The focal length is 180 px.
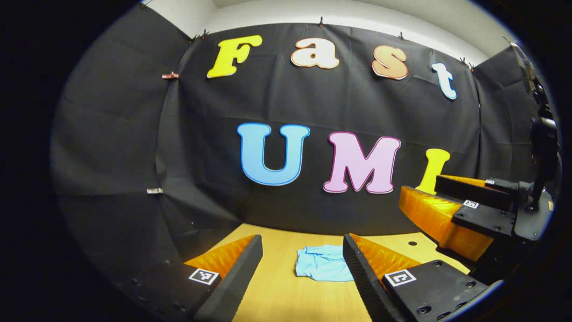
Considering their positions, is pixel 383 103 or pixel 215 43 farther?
pixel 215 43

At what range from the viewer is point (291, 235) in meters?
0.874

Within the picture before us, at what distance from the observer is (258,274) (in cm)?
50.4

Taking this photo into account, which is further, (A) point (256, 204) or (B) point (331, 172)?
(A) point (256, 204)

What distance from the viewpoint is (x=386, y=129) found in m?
0.677

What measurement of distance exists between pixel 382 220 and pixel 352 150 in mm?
474

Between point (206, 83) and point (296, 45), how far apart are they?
1.768 feet

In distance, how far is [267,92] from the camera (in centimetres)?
75.2

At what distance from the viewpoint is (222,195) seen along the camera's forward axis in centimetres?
87.6

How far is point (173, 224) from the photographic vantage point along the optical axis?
74.9 cm

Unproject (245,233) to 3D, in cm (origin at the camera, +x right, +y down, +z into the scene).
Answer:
(-23.4, 45.0, 85.4)

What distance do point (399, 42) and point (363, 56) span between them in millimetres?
304

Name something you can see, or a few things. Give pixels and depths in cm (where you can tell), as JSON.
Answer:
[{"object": "light blue shirt", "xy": [320, 263], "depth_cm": 59.7}, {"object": "wooden bench", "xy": [294, 306]}]

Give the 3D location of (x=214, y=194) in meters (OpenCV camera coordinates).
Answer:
(-0.400, 0.211, 0.881)

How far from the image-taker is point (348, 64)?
66.7 centimetres

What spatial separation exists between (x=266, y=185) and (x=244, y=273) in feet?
2.407

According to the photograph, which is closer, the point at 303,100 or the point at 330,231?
the point at 303,100

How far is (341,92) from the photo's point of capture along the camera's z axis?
693 mm
